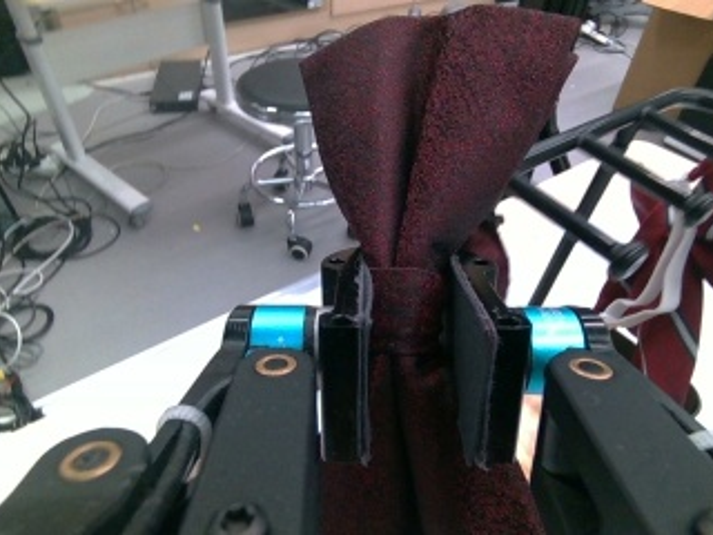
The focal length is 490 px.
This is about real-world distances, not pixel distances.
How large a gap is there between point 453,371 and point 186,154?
1819 millimetres

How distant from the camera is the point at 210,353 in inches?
14.06

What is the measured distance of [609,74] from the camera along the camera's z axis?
2463 millimetres

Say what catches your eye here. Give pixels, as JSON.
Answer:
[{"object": "plain dark red bow tie", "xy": [437, 123]}]

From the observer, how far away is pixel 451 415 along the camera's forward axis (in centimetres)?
8.6

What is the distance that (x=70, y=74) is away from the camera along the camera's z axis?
1.44 meters

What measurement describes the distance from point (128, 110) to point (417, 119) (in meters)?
2.20

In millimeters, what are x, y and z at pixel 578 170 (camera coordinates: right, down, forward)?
(255, -111, 553)

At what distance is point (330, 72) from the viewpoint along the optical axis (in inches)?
3.55

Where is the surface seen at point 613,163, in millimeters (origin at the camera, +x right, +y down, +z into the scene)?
(92, -37, 172)

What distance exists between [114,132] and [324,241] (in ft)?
3.37

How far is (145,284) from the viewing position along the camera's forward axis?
1.29 m

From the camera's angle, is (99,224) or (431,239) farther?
(99,224)

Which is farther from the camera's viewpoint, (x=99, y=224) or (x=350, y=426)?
(x=99, y=224)

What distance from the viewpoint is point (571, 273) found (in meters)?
0.40

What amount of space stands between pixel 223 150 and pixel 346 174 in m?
1.80

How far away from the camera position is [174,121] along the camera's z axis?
191.6 centimetres

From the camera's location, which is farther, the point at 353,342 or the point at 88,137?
the point at 88,137
